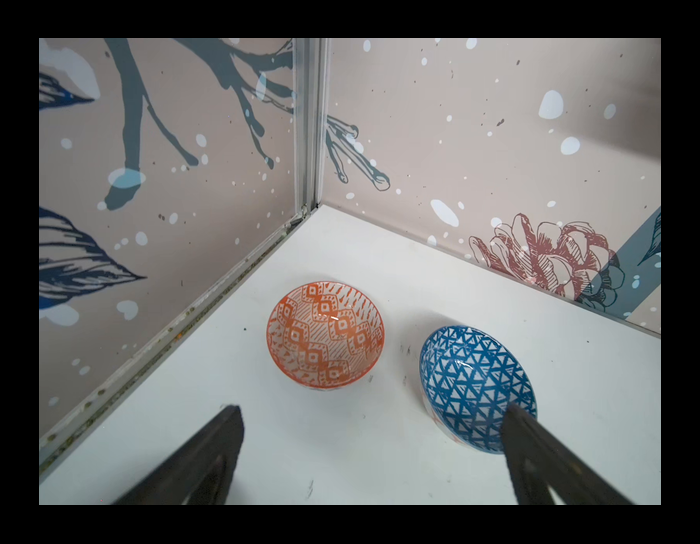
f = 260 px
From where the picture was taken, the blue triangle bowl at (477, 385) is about 29 cm away.
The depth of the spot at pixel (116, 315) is 30 cm.
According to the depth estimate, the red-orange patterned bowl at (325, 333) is 32 cm from the camera.
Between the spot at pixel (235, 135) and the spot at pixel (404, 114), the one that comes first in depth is the spot at pixel (235, 135).
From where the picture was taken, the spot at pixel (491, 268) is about 49 cm away.
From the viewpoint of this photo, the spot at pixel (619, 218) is 37 cm away.
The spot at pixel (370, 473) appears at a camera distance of 24 cm.
